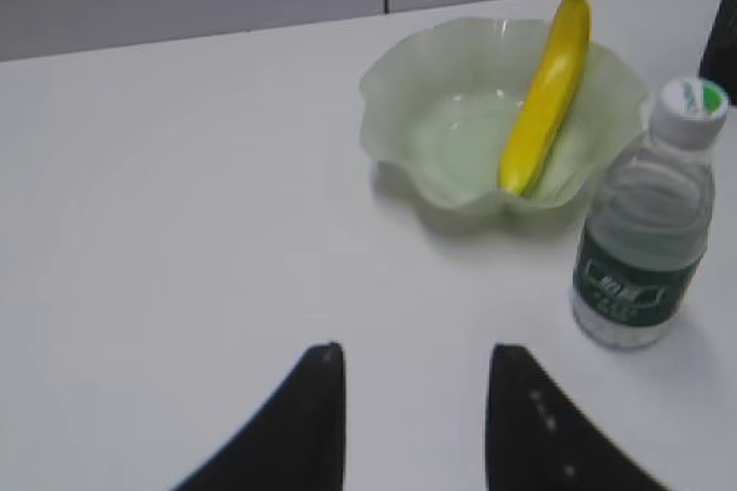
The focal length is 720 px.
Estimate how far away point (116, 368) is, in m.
0.441
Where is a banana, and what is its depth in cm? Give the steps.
Location: (556, 79)
Opposite edges: (535, 74), (575, 89)
Span in pixels = √((575 − 535)² + (89 − 74)²) = 43 px
True span ≈ 3.2 cm
Depth = focal length × true span / span in pixels = 720 × 3.2 / 43 = 53.6 cm
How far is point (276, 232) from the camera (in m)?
0.514
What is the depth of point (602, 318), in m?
0.424
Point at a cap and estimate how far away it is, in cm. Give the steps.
Location: (689, 113)
Opposite edges: (658, 99), (721, 126)
Span in pixels = √((721 − 658)² + (126 − 99)²) = 69 px
True span ≈ 3.0 cm
Depth = focal length × true span / span in pixels = 720 × 3.0 / 69 = 31.3 cm
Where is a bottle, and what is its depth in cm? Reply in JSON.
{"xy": [643, 241], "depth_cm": 37.4}
